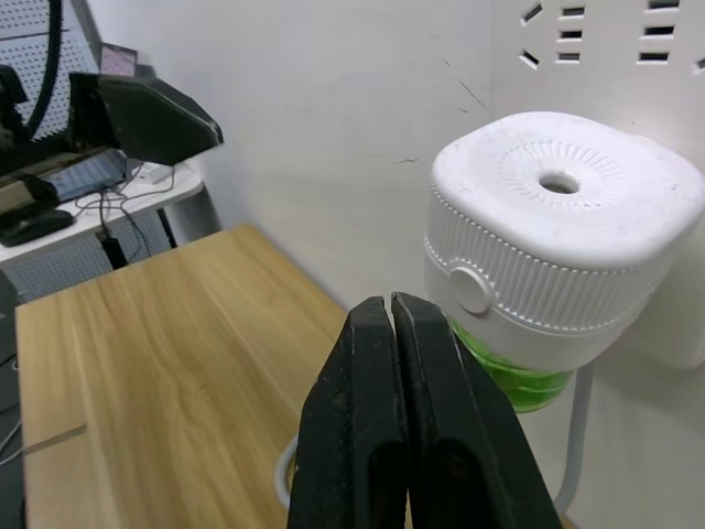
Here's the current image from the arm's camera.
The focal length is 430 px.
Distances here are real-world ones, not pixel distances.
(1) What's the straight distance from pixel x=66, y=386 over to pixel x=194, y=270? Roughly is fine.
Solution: 8 inches.
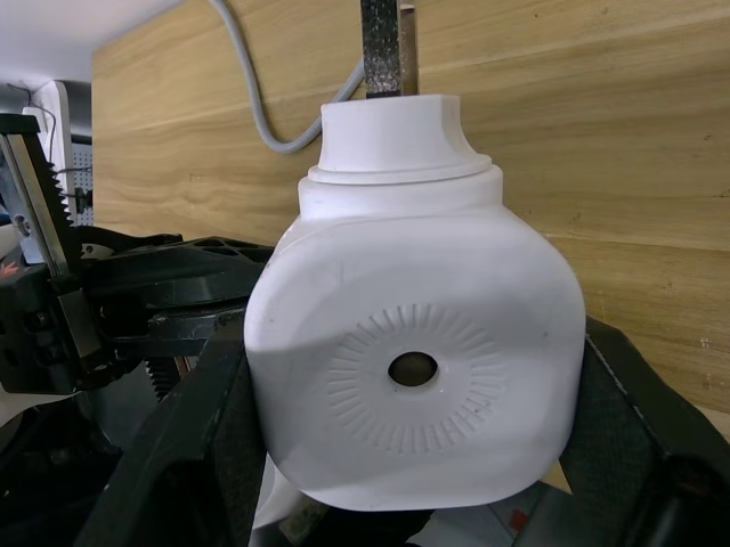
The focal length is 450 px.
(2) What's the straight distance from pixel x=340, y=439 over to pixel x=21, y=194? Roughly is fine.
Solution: 4 inches.
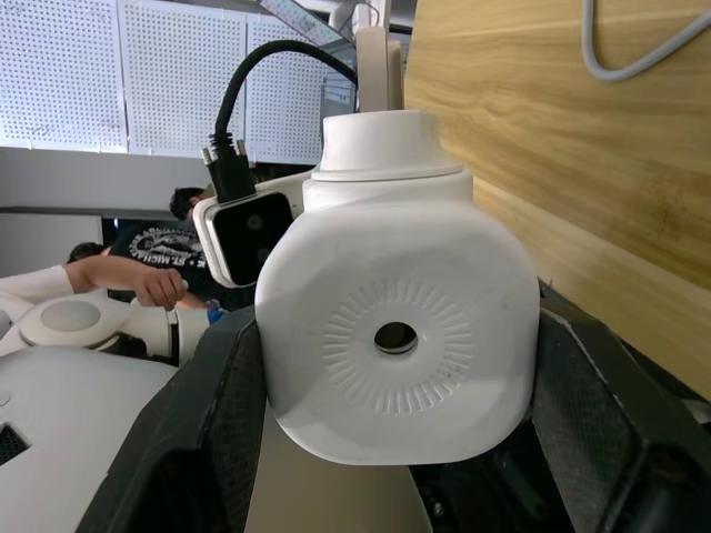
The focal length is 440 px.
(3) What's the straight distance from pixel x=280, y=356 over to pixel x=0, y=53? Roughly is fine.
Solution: 73 inches.
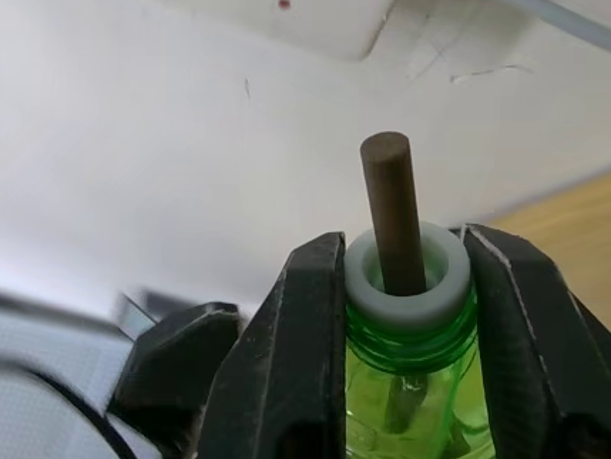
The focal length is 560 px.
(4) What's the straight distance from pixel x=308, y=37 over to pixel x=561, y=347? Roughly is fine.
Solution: 7 inches.
